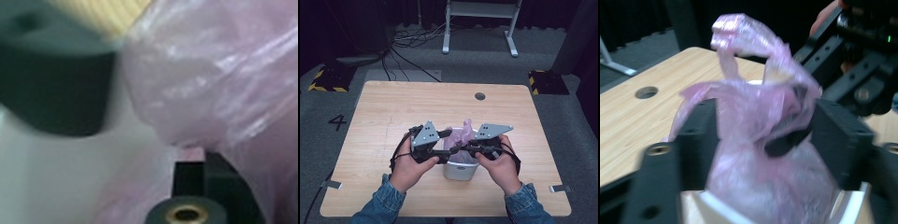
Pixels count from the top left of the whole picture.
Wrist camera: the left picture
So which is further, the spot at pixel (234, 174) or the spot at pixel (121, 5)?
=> spot at pixel (121, 5)
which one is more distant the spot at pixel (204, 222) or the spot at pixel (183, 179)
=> spot at pixel (183, 179)
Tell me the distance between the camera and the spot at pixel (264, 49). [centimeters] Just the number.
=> 7.9
